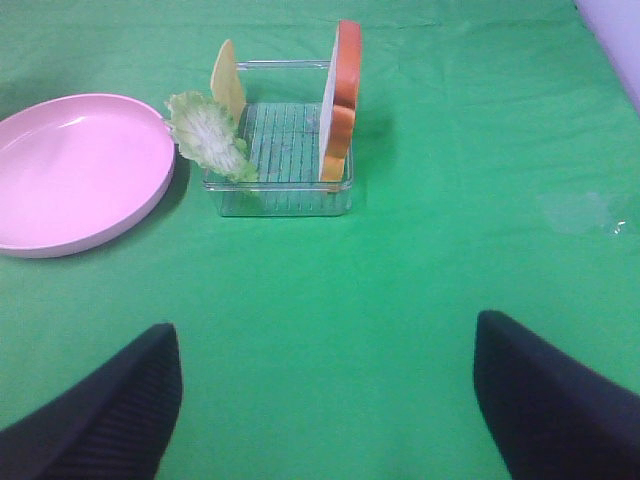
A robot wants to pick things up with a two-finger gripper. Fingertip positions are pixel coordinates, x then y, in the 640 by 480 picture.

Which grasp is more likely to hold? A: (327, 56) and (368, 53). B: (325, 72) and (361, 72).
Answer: A

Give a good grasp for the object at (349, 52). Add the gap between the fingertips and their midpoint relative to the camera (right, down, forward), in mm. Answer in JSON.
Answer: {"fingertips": [[323, 84], [374, 83]], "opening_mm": 43, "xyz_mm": [24, -117, 424]}

